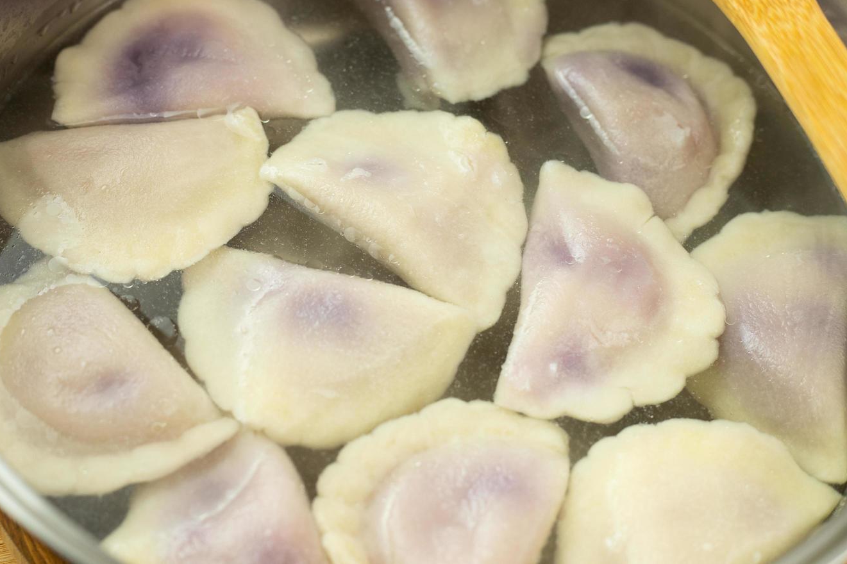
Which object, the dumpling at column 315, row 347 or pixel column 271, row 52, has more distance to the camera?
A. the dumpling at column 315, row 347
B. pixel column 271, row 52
B
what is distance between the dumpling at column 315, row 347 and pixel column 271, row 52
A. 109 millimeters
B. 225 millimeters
A
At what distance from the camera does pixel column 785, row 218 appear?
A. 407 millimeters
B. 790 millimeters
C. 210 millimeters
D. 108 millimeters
A
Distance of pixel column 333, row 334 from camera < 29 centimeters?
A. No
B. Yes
A
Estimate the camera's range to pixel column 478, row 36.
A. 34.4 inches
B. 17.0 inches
B
